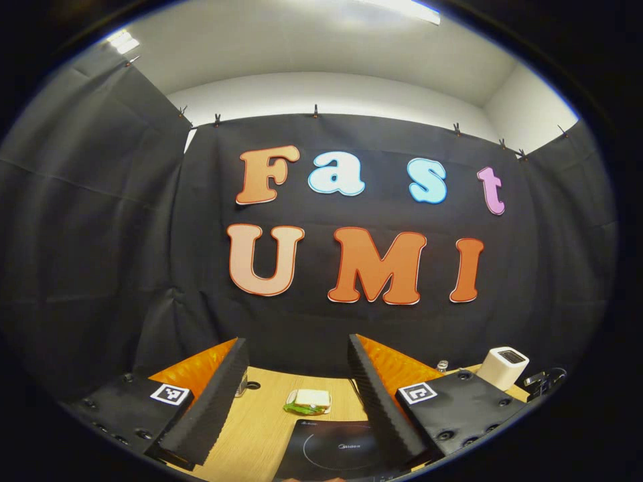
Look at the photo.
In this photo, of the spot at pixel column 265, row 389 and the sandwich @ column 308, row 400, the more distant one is the spot at pixel column 265, row 389.
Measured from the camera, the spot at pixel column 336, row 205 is 74.1 centimetres away.
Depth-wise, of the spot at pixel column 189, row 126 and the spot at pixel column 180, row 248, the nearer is the spot at pixel column 180, row 248.
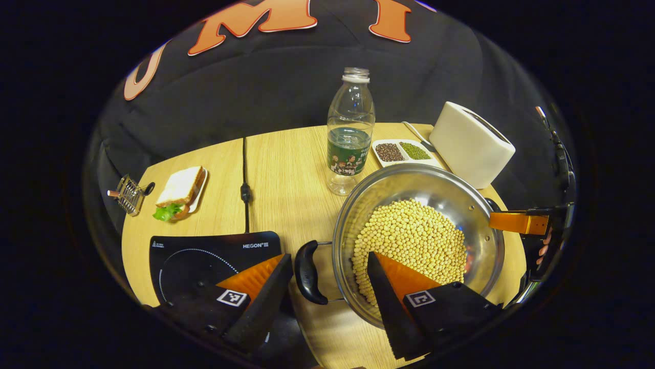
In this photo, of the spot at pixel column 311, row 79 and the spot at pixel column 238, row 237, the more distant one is the spot at pixel column 311, row 79.
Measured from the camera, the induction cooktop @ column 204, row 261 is 15.0 centimetres away.
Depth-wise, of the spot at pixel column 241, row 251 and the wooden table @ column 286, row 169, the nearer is the spot at pixel column 241, row 251.
